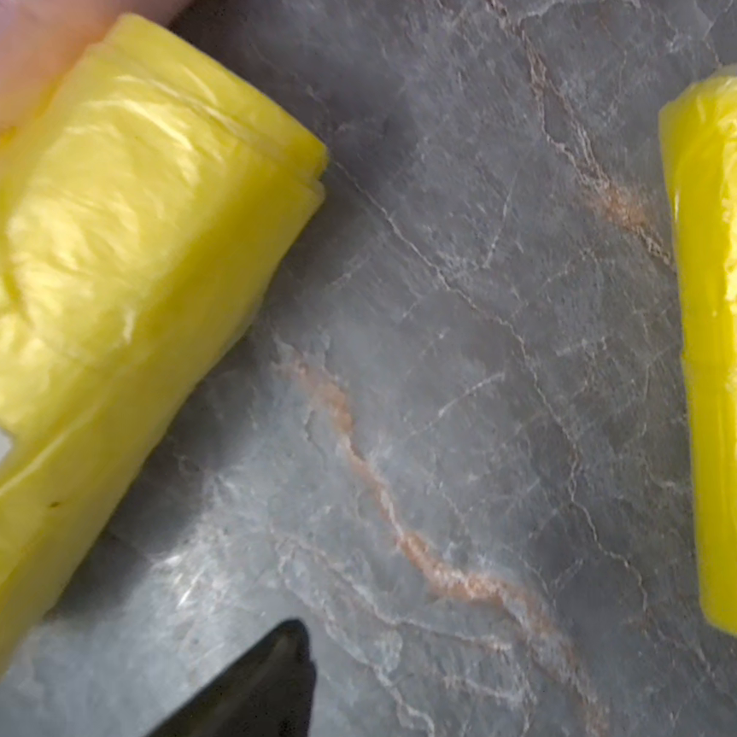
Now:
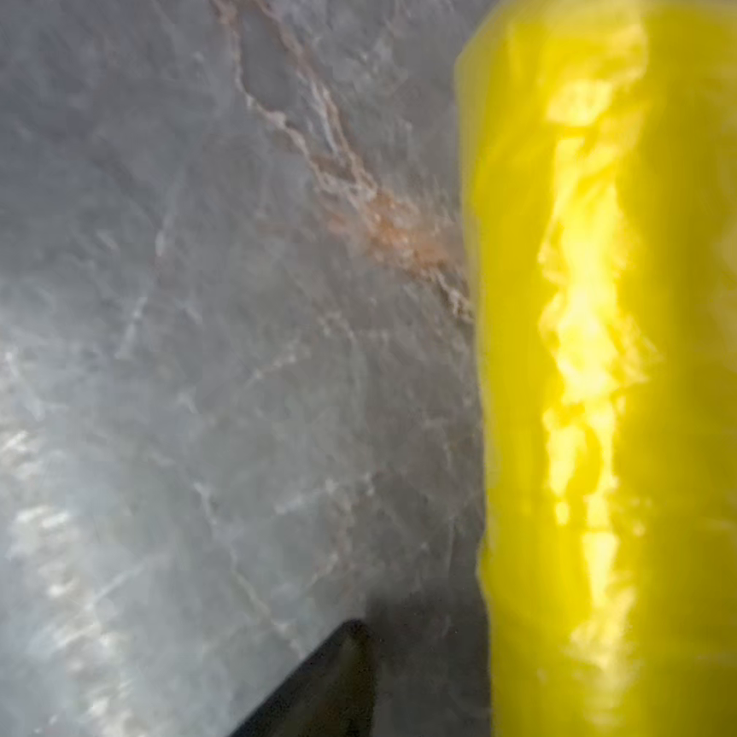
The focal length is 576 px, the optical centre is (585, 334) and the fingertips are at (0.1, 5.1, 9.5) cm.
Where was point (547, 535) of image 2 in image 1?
[726, 321]
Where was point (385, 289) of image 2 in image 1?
[613, 237]
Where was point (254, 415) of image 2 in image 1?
[547, 301]
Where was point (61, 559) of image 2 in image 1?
[453, 370]
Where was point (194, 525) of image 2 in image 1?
[516, 358]
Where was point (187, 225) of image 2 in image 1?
[517, 201]
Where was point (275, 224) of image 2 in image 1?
[559, 200]
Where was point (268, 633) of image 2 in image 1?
[551, 421]
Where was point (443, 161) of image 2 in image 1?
[643, 168]
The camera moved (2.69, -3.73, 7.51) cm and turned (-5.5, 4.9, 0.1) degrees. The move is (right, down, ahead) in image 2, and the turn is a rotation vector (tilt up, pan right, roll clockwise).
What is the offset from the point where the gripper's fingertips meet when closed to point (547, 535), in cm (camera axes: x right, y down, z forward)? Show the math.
Match in image 1: (726, 321)
Lens distortion: small
Corrected for the turn = (726, 321) rotated by (5.5, -4.9, -0.1) degrees = (675, 266)
Parallax in y = 266 - 535 = -269 px
Pixels from centre = 266 - 334 = -68 px
Depth = (focal length · move down - pixels from centre · move ahead) / parallax = (576 · (-3.73) - (-68) · 7.51) / (-269) = (-2148.48 - (-510.68)) / (-269) = -1637.8 / (-269) = 6.1 cm
Right of the camera = (x - centre x) · depth / focal length = (547 - 585) · 6.1 / 576 = -0.4 cm
Down from the camera = (y - centre y) · depth / focal length = (535 - 334) · 6.1 / 576 = 2.1 cm
Offset = (right, down, depth) - fingertips = (-0.4, 2.1, 6.1) - (0.1, 5.1, 9.5) = (-0.5, -3.0, -3.4) cm
Between the fingers? no
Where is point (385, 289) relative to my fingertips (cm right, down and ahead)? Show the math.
Match in image 1: (613, 237)
Lens distortion: small
Corrected for the turn = (613, 237) rotated by (5.5, -4.9, -0.1) degrees = (564, 179)
Parallax in x = 564 - 385 = 179 px
Pixels from centre = 564 - 585 = -21 px
Depth = (focal length · move right - pixels from centre · move ahead) / parallax = (576 · 2.69 - (-21) · 7.51) / 179 = (1549.44 - (-157.71)) / 179 = 1707.15 / 179 = 9.5 cm
Right of the camera = (x - centre x) · depth / focal length = (385 - 585) · 9.5 / 576 = -3.3 cm
Down from the camera = (y - centre y) · depth / focal length = (289 - 334) · 9.5 / 576 = -0.7 cm
Offset = (right, down, depth) - fingertips = (-3.3, -0.7, 9.5) - (0.1, 5.1, 9.5) = (-3.4, -5.8, 0.0) cm
Between the fingers? no
